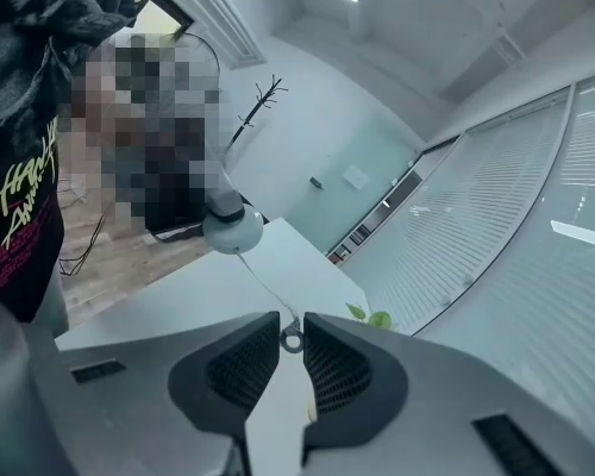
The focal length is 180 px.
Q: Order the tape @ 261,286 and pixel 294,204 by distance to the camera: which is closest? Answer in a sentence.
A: Of the tape @ 261,286 and pixel 294,204, the camera is closer to the tape @ 261,286.
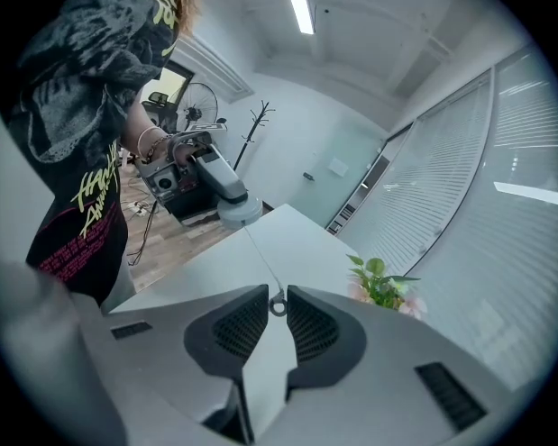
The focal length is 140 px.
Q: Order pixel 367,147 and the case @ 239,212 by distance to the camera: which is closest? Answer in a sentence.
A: Of pixel 367,147 and the case @ 239,212, the camera is closer to the case @ 239,212.
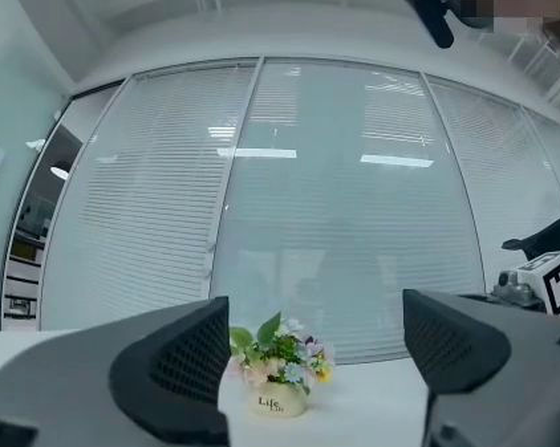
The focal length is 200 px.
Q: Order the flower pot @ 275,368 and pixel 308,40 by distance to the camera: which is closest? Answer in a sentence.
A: Of the flower pot @ 275,368 and pixel 308,40, the camera is closer to the flower pot @ 275,368.
